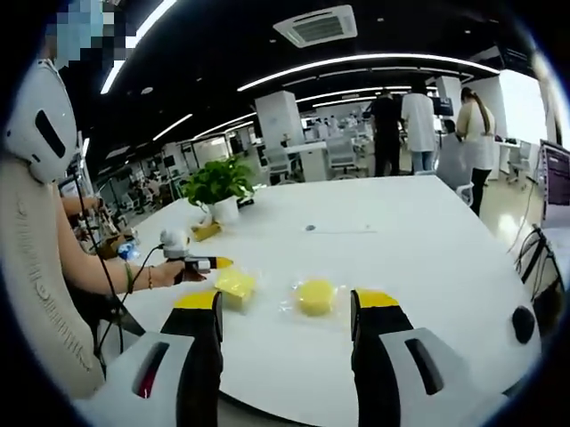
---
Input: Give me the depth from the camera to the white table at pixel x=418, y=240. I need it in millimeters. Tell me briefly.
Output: Depth: 468 millimetres.
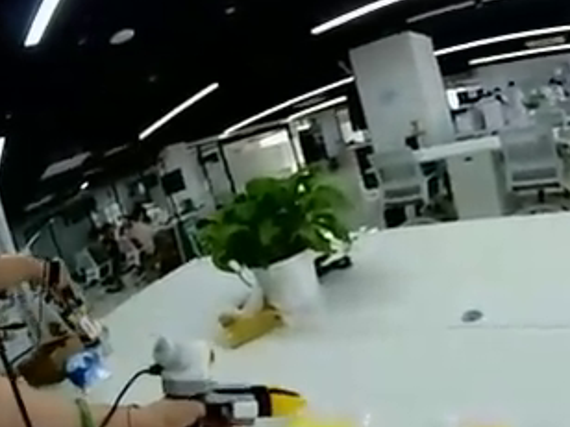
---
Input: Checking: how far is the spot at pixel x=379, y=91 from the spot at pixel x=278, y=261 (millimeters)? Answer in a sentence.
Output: That's roughly 5010 millimetres.
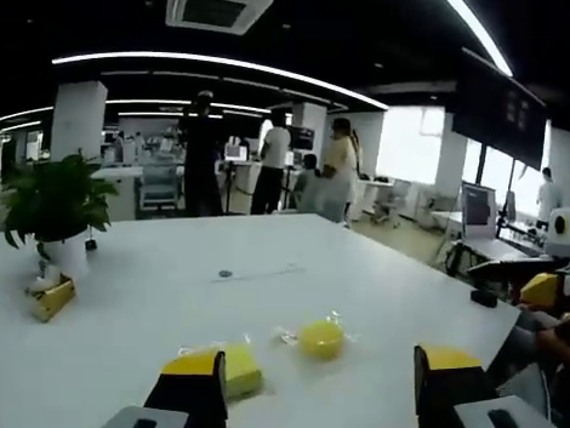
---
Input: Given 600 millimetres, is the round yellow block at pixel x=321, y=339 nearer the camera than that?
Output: yes
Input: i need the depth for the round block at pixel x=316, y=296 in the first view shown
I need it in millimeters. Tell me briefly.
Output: Roughly 364 millimetres from the viewpoint.
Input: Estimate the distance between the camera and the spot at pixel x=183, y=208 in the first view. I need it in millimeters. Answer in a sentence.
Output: That's 1449 millimetres.
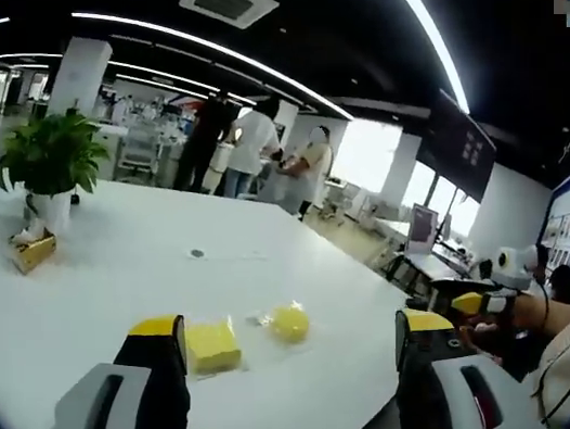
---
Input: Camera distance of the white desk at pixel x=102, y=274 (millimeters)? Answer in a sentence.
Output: Its depth is about 384 millimetres.
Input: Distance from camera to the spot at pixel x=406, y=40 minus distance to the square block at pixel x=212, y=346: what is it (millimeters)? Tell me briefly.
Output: 1532 millimetres behind.
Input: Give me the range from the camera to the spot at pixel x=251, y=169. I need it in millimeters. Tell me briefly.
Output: 2509 millimetres.
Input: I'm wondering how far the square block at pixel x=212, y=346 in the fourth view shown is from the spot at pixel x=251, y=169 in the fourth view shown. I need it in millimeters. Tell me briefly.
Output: 2318 millimetres
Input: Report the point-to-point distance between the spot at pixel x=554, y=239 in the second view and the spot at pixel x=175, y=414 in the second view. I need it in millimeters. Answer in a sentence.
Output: My estimate is 878 millimetres.
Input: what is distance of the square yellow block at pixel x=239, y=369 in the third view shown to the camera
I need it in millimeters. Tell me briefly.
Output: Roughly 316 millimetres.
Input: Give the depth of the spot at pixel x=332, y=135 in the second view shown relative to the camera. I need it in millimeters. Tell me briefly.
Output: About 5687 millimetres from the camera.
